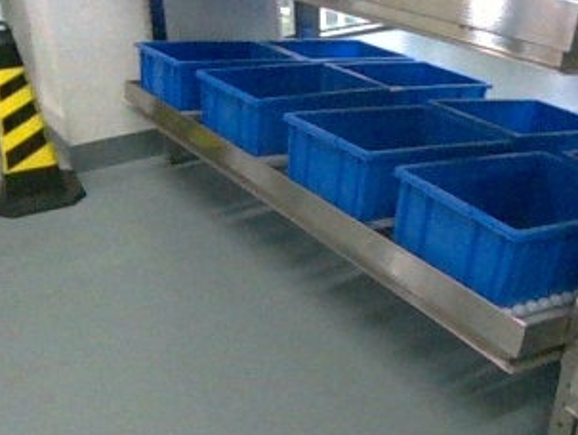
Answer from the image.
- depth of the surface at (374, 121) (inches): 81
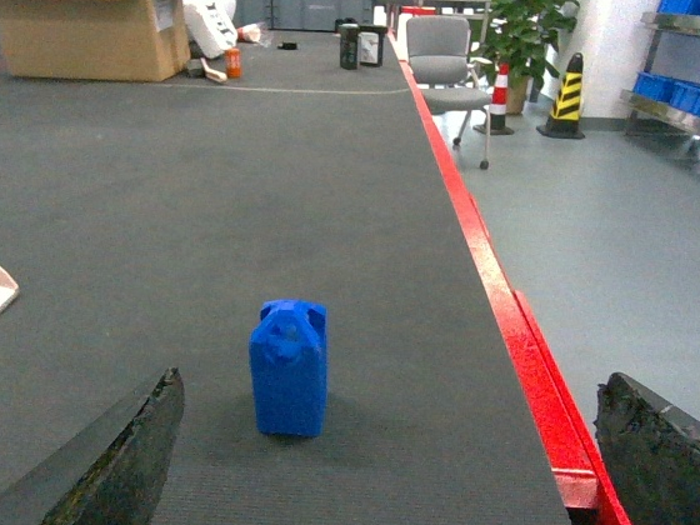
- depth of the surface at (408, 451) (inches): 14
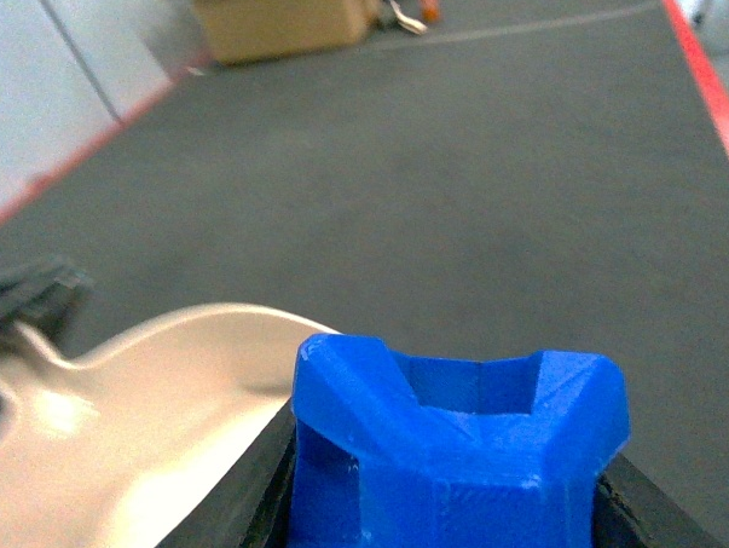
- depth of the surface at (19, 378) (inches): 9
